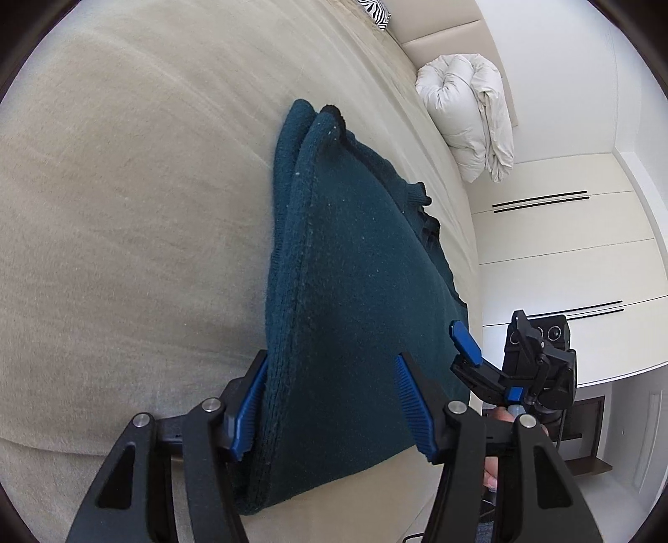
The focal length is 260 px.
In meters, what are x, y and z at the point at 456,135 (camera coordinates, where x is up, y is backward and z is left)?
(0.625, -0.844, -0.494)

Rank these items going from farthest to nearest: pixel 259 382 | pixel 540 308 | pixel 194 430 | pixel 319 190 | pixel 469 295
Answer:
pixel 540 308 → pixel 469 295 → pixel 319 190 → pixel 259 382 → pixel 194 430

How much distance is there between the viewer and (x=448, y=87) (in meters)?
0.712

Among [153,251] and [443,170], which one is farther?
[443,170]

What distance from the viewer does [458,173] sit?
0.955 m

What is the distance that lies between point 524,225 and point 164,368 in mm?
2002

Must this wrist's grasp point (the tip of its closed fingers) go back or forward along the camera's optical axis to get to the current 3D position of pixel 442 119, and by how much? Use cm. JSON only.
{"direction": "forward", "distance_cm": 66.2}

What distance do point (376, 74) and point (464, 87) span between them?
738 millimetres

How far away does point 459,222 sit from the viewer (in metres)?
0.620

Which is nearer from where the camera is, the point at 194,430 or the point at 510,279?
the point at 194,430

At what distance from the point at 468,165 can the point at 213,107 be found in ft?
3.957

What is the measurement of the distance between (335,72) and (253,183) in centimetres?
17.2

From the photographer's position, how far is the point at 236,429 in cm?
6.6

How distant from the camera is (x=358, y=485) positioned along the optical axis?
148mm

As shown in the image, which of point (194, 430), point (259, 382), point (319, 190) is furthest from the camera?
point (319, 190)

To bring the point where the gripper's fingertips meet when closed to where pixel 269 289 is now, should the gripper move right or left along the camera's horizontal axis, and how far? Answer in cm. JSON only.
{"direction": "left", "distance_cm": 2.9}

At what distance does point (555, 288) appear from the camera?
1.207 m

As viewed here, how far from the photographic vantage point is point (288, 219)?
0.403ft

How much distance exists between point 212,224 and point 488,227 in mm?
1955

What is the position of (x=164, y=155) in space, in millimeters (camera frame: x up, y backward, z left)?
(46, -67, 61)

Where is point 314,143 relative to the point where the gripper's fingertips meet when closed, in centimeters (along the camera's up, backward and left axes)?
(11.9, -0.4, 1.3)

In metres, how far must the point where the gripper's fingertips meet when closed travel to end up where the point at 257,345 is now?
0.046

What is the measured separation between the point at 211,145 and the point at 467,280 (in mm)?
605

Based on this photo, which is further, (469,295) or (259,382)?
(469,295)

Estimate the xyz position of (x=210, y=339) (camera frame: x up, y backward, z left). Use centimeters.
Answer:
(-1.9, -8.3, 4.5)

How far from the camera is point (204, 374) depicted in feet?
0.258

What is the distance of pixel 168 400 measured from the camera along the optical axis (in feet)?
0.214
